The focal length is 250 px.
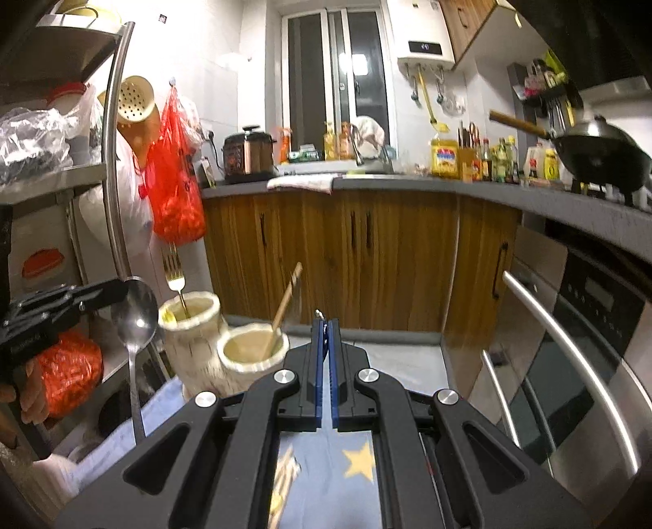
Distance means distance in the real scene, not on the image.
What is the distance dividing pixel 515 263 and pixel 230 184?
4.021 ft

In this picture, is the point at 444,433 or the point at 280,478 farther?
the point at 280,478

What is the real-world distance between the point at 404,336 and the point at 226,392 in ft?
3.44

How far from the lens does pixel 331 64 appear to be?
1.35 m

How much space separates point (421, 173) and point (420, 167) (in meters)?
0.03

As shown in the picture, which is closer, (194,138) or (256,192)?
(194,138)

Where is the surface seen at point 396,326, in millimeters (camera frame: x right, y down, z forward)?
(347, 282, 1132)

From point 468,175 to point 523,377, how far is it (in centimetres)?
111.2

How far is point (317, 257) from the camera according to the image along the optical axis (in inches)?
43.20

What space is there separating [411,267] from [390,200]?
0.29 m

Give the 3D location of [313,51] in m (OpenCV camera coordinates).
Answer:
(-0.066, -1.575, 1.327)

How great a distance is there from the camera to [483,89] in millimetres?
876

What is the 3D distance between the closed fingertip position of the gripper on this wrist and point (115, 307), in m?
0.15

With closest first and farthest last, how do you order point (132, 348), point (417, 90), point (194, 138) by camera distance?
point (132, 348)
point (194, 138)
point (417, 90)

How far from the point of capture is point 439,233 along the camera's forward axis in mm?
937

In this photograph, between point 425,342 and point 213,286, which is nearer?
point 425,342

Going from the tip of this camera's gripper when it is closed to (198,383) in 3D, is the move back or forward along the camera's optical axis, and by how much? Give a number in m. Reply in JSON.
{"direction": "forward", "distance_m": 0.118}

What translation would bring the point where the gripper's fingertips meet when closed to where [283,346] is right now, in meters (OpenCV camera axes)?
(-0.044, 0.049, 0.128)

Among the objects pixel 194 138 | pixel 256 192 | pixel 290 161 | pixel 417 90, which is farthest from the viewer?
pixel 290 161

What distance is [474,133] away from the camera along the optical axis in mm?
1016

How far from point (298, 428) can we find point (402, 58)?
1.63 meters

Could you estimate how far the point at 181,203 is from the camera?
87.1 cm

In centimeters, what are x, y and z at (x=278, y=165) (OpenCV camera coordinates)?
(-30.0, -67.9, 156.5)

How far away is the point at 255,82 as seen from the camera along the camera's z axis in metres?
1.24

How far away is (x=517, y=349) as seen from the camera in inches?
15.59

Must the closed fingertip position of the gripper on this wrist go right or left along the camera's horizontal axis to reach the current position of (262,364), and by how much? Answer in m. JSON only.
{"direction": "left", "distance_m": 0.061}

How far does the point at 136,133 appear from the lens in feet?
2.19
